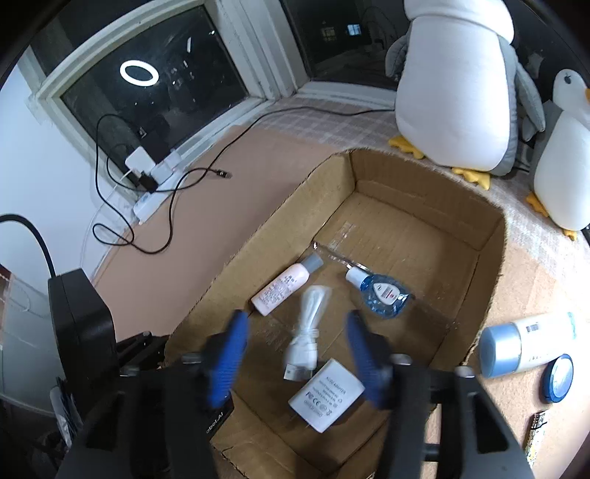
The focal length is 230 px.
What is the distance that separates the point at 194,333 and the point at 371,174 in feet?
0.738

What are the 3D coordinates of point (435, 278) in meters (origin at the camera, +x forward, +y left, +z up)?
(0.172, -0.123, -0.020)

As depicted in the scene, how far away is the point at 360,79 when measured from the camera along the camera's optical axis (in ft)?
1.167

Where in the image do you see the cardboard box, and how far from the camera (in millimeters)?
[423, 220], 202 millimeters

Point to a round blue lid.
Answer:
[556,377]

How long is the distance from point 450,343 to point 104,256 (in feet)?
1.870

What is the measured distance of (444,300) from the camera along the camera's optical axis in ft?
0.525

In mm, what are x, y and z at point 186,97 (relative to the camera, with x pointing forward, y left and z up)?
(374, 245, 355)

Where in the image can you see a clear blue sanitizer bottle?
[383, 294]

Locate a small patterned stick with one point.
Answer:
(534, 434)

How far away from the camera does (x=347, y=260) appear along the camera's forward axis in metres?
0.206

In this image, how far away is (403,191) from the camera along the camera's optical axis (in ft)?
0.658

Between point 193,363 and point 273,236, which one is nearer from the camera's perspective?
point 193,363

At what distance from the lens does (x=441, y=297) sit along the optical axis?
0.533 feet

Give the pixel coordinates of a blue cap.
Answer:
(500, 350)

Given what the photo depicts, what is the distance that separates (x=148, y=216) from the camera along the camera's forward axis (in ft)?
1.204

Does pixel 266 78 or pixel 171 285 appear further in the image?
pixel 266 78

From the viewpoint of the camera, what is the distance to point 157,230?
338 mm

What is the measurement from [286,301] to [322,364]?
0.217 feet

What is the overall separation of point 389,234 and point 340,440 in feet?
0.618

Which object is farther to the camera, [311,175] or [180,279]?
[180,279]

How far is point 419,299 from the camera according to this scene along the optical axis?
0.553 feet
